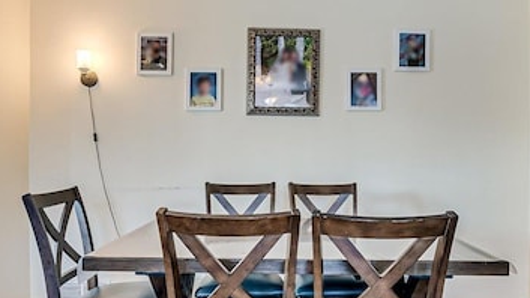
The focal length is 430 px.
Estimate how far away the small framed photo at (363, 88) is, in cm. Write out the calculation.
Edge pixels: (365, 70), (365, 110)
Real span ≈ 29.9 cm
Span in pixels = 110 - 70 = 40 px
Depth = focal length · real span / span in pixels = 430 · 29.9 / 40 = 321.4 cm
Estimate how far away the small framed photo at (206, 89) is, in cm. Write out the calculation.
Edge pixels: (204, 69), (204, 110)
Real span ≈ 30.2 cm
Span in pixels = 110 - 69 = 41 px
Depth = focal length · real span / span in pixels = 430 · 30.2 / 41 = 316.7 cm
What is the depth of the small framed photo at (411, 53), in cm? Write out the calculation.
Edge pixels: (413, 30), (413, 70)
Real span ≈ 29.5 cm
Span in pixels = 70 - 30 = 40 px
Depth = focal length · real span / span in pixels = 430 · 29.5 / 40 = 317.1 cm
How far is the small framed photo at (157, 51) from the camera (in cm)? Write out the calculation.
Edge pixels: (154, 33), (154, 75)
Real span ≈ 30.7 cm
Span in pixels = 75 - 33 = 42 px
Depth = focal length · real span / span in pixels = 430 · 30.7 / 42 = 314.3 cm
